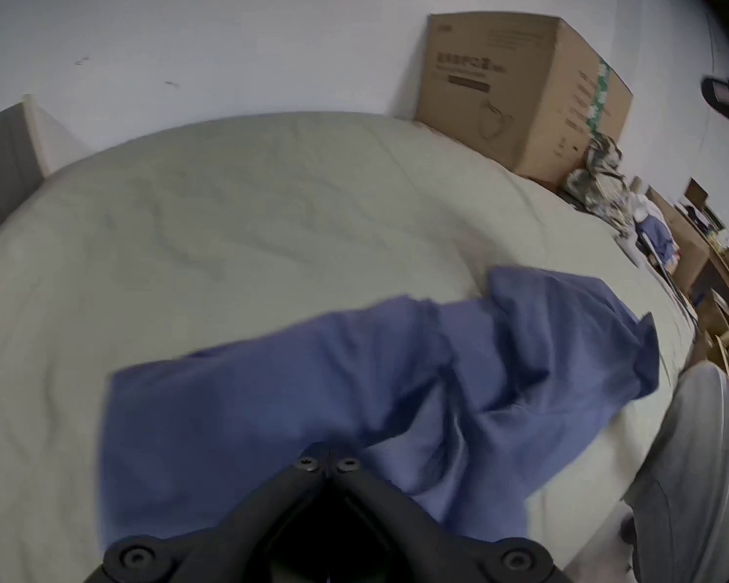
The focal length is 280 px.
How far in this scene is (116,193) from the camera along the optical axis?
0.288 m

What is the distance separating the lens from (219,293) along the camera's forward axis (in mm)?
185

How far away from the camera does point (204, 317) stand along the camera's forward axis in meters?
0.169

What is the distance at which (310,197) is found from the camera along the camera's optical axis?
0.290 metres

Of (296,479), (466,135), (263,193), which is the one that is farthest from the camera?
(466,135)

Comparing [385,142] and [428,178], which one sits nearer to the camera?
[428,178]

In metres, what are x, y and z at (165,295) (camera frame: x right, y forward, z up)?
(-0.150, 0.176, 0.001)

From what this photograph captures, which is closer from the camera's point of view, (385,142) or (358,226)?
(358,226)

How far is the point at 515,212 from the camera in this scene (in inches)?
14.30

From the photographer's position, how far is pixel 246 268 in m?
0.206

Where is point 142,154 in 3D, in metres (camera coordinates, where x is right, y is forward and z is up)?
(-0.455, 0.421, 0.315)

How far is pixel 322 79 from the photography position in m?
0.834

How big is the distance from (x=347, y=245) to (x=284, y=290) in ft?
0.237

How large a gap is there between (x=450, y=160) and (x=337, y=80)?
27.89 inches

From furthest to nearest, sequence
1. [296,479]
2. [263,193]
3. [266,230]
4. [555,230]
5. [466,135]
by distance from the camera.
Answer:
[466,135] → [555,230] → [263,193] → [266,230] → [296,479]

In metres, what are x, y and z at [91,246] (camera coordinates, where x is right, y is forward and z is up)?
(-0.293, 0.201, 0.061)

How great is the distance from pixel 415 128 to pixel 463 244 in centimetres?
54.0

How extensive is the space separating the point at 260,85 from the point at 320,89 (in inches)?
8.61

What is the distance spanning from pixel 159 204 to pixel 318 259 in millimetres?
223

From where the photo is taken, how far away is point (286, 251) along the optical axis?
0.224 metres

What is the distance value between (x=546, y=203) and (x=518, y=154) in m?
0.335

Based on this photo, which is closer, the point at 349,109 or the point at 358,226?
the point at 358,226

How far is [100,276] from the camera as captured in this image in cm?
17.6
